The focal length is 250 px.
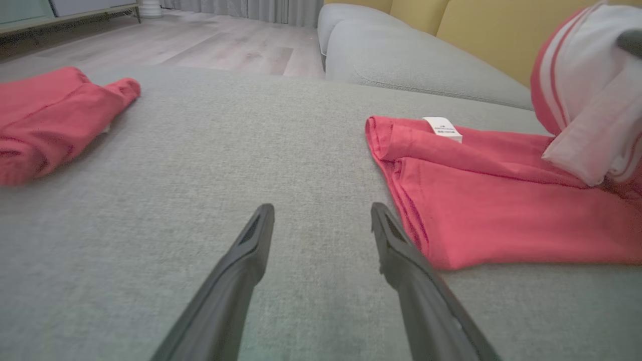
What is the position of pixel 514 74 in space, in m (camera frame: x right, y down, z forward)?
(0.657, -0.399, 0.811)

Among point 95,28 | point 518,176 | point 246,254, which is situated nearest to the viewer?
point 246,254

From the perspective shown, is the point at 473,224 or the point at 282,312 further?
the point at 473,224

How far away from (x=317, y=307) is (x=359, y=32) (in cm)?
105.5

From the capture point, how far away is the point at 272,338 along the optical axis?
0.375 ft

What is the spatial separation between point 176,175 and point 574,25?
0.320 metres

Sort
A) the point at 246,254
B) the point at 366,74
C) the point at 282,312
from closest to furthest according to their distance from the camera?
the point at 246,254 → the point at 282,312 → the point at 366,74

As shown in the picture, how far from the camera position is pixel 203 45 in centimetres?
180.1

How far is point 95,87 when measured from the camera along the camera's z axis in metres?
0.190

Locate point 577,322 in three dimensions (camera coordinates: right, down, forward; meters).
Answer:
(0.150, 0.076, 0.135)

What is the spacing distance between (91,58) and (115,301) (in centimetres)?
193.0

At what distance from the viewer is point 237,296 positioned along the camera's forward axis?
68 mm

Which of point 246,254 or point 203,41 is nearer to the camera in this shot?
point 246,254

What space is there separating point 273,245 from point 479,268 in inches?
4.98

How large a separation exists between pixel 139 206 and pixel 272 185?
85 mm

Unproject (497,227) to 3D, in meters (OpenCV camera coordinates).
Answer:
(0.118, 0.024, 0.162)

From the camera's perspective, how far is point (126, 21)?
2.163 metres

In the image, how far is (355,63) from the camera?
0.655 m

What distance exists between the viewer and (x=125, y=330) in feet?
0.355

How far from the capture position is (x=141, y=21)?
7.322ft

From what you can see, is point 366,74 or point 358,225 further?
point 366,74

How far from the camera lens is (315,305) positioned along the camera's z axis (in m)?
0.125

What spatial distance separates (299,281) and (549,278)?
15.9cm
